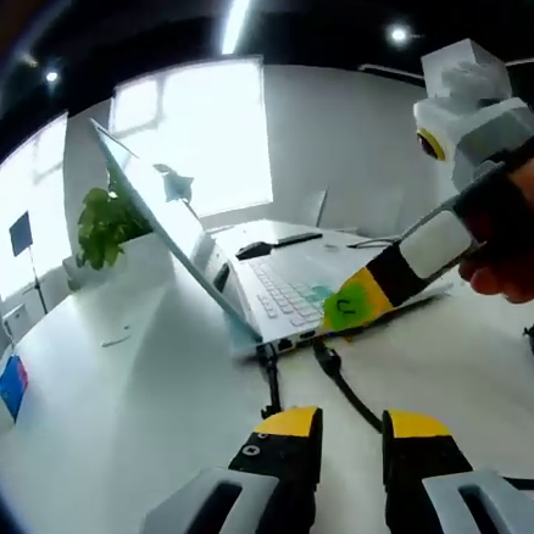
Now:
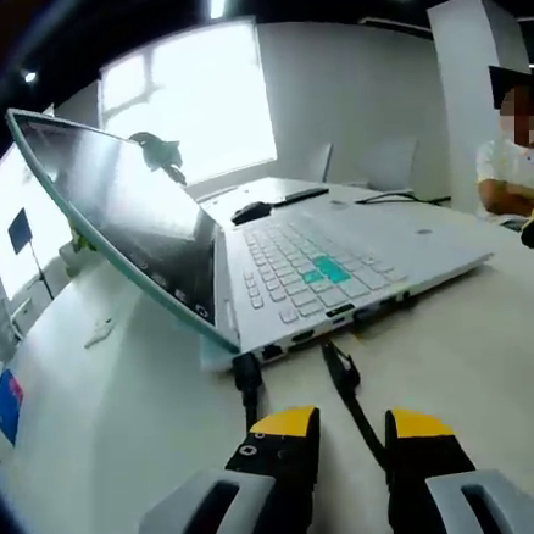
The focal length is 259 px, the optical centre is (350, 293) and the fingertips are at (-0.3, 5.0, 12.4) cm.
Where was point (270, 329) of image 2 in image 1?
[284, 330]
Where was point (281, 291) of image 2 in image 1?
[289, 307]
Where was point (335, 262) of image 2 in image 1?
[331, 290]
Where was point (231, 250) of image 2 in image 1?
[242, 278]
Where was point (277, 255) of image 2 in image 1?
[283, 283]
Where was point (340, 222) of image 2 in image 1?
[334, 262]
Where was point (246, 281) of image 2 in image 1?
[261, 300]
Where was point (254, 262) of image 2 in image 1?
[264, 288]
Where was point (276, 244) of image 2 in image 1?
[281, 276]
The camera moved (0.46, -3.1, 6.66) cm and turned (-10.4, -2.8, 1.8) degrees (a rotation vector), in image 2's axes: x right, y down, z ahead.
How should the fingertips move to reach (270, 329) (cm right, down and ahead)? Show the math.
Match in image 1: (284, 330)
Lens distortion: small
Corrected for the turn = (284, 330) rotated by (10.4, 2.8, -1.8) degrees = (298, 284)
Disparity in y = 284 - 329 = -45 px
Pixels from centre = 284 - 293 = -9 px
Depth = (focal length * move down - pixels from centre * move ahead) / disparity = (259 * (-3.1) - (-9) * 6.66) / (-45) = (-802.9 - (-59.94)) / (-45) = -742.96 / (-45) = 16.5 cm
Right of the camera ≈ -5.4 cm
Down from the camera ≈ 2.4 cm
Offset = (right, down, depth) - fingertips = (-5.4, 2.4, 16.5) - (-0.3, 5.0, 12.4) = (-5.1, -2.6, 4.1) cm
Between the fingers? no
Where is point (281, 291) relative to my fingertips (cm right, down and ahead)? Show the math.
Match in image 1: (289, 307)
Lens distortion: small
Corrected for the turn = (289, 307) rotated by (10.4, 2.8, -1.8) degrees = (302, 262)
Disparity in y = 262 - 291 = -29 px
Pixels from centre = 262 - 293 = -31 px
Depth = (focal length * move down - pixels from centre * move ahead) / disparity = (259 * (-3.1) - (-31) * 6.66) / (-29) = (-802.9 - (-206.46)) / (-29) = -596.44 / (-29) = 20.6 cm
Right of the camera ≈ -5.7 cm
Down from the camera ≈ -0.1 cm
Offset = (right, down, depth) - fingertips = (-5.7, -0.1, 20.6) - (-0.3, 5.0, 12.4) = (-5.4, -5.1, 8.2) cm
Between the fingers? no
